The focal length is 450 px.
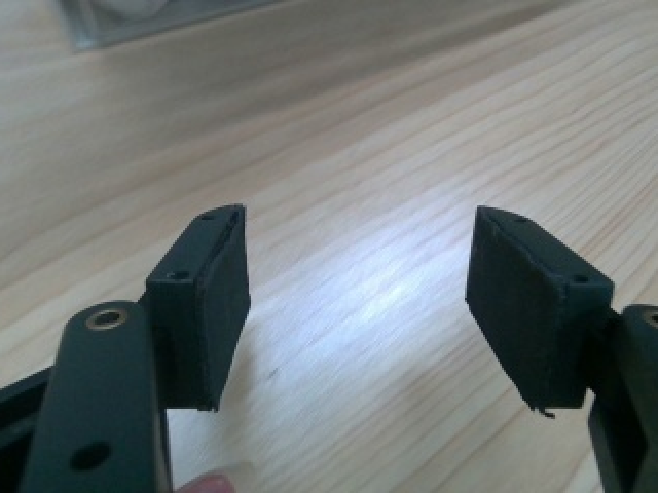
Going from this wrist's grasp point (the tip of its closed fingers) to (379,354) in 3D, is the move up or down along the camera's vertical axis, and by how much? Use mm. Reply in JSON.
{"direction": "down", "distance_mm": 35}

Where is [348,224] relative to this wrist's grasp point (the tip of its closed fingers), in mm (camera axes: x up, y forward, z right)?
(3, 39, 1)

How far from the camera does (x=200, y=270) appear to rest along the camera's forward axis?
76 mm

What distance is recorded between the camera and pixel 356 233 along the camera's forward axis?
0.145 meters

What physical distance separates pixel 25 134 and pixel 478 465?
0.176 m

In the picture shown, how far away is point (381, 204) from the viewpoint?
6.00 inches

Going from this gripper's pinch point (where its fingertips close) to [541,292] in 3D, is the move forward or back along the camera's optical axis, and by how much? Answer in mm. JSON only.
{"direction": "back", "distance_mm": 31}

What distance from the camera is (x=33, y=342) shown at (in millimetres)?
117

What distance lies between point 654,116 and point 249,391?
204mm

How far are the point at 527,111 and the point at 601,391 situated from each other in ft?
0.475

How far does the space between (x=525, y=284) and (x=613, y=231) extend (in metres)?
0.098

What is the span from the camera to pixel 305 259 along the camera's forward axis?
13.8cm

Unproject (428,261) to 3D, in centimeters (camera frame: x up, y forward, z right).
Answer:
(-0.5, 14.2, 3.2)

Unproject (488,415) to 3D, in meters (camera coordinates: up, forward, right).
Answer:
(-0.045, 0.118, 0.042)

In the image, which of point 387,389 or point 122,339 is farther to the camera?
point 387,389

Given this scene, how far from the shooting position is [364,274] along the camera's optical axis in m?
0.137

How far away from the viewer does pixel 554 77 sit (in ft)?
0.658

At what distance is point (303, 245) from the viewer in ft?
0.461

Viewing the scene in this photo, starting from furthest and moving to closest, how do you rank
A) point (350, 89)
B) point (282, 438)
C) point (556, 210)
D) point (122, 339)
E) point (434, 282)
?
point (350, 89) → point (556, 210) → point (434, 282) → point (282, 438) → point (122, 339)

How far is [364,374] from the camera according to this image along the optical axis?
4.76 inches

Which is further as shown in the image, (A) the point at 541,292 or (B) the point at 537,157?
(B) the point at 537,157

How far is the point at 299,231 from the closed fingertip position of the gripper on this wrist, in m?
0.039

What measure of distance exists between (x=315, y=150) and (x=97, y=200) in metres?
0.075

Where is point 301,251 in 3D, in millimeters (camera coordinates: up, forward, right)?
(-2, 140, -9)

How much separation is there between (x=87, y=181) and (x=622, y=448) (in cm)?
15.5

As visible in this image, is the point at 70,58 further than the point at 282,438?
Yes

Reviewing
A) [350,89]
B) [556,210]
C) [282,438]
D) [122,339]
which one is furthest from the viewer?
[350,89]
